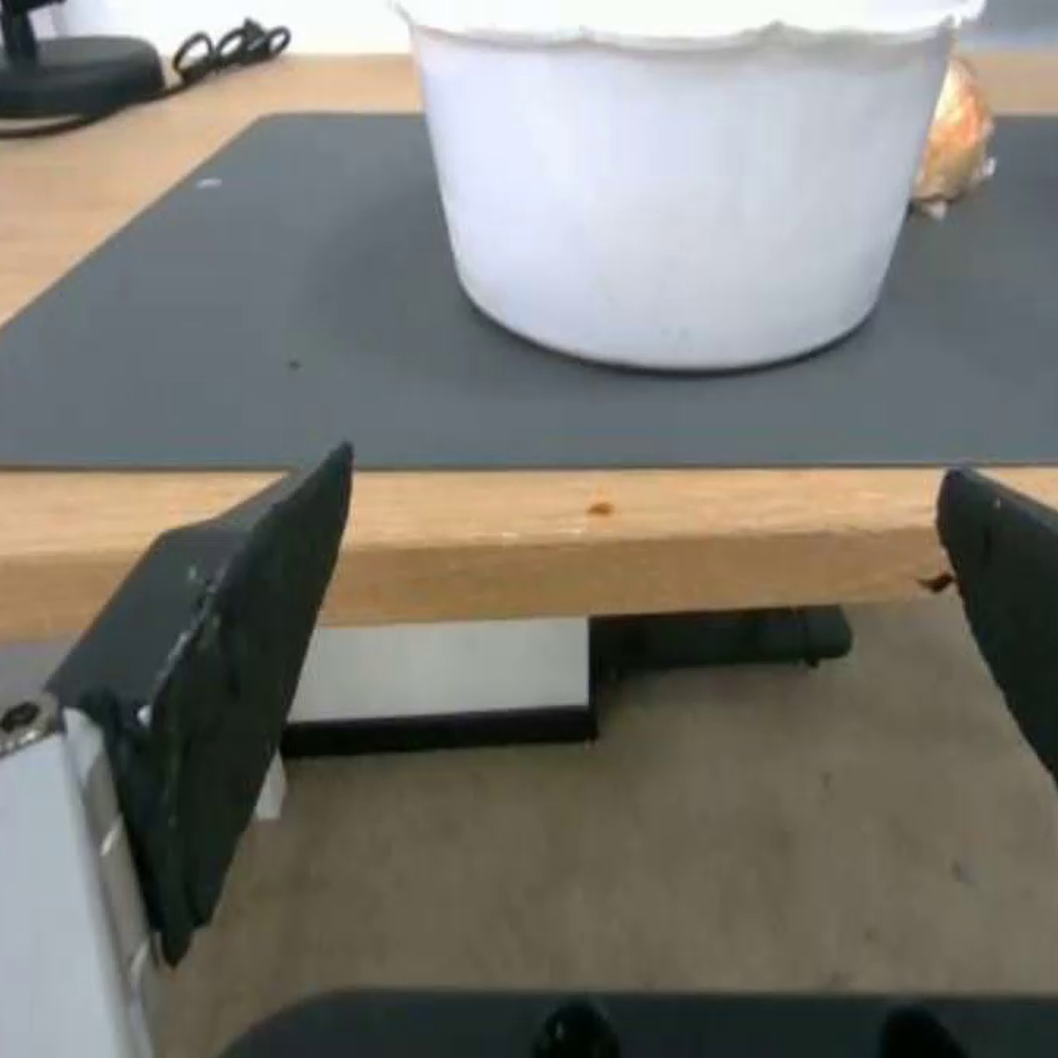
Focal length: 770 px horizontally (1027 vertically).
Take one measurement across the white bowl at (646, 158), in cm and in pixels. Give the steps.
Actual size: about 17.1 cm
Edges: (434, 152), (915, 166)
Apparent size = sqrt((915 - 434)^2 + (166 - 152)^2) = 481 px
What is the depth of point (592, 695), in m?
1.17
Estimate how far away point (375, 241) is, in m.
0.38
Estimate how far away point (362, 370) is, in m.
0.28
